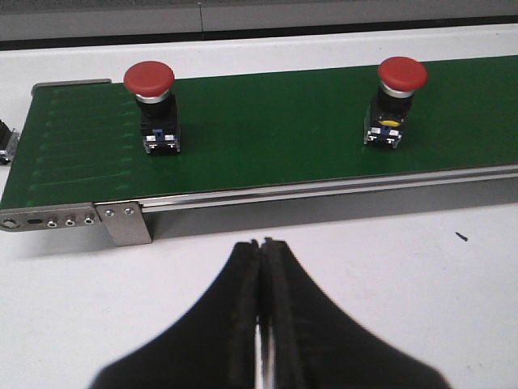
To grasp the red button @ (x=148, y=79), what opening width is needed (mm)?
The width across the red button @ (x=148, y=79) works out to 37 mm.

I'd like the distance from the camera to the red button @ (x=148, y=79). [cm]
The distance from the camera to the red button @ (x=148, y=79) is 30.2 cm.

